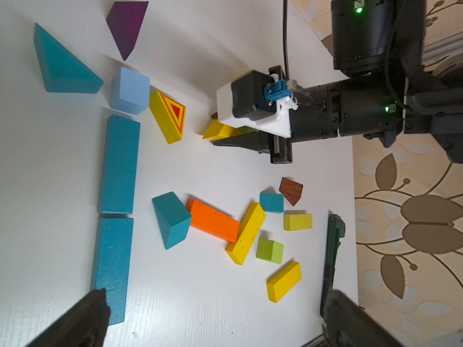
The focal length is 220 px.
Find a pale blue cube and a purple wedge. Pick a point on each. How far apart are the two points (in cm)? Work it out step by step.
Pale blue cube: pixel (129, 88), depth ≈ 21.3 cm
Purple wedge: pixel (126, 26), depth ≈ 21.8 cm
Offset across the image ≈ 6.0 cm
Depth offset = 21.8 - 21.3 = 0.5 cm
Distance = √(offset across the image² + depth offset²) = √(6.0² + 0.5²) = 6.0 cm
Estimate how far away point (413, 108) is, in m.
0.206
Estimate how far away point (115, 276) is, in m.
0.204
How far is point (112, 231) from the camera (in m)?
0.206
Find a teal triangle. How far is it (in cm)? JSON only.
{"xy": [60, 67], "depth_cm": 17.8}
